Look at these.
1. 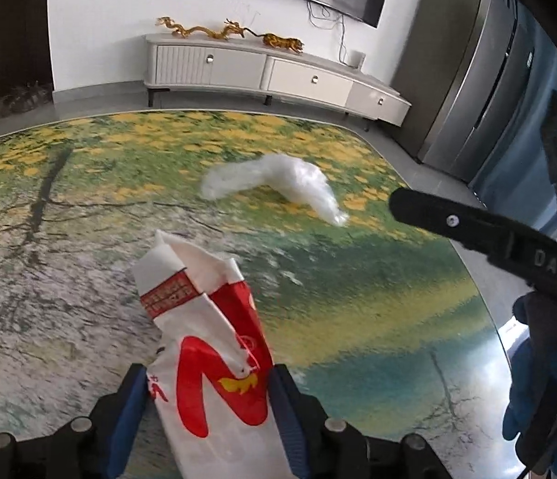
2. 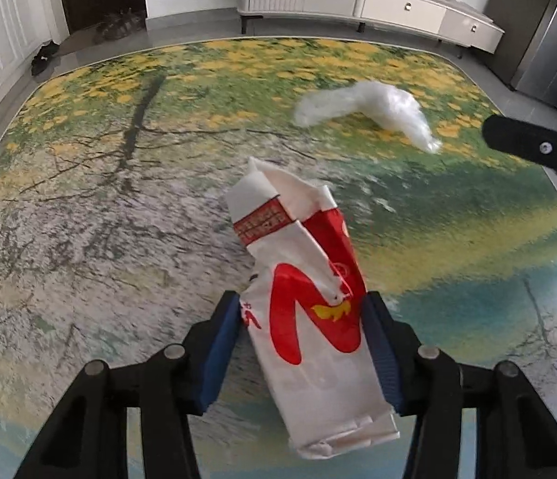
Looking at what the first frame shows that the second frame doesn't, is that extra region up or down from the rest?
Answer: up
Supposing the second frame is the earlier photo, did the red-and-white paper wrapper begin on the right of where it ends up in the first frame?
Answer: yes
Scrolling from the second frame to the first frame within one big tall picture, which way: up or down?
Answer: up
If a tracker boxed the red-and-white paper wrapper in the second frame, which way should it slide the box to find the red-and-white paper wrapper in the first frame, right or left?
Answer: left
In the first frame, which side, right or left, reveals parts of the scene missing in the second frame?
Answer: right
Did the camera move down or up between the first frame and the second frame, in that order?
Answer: down
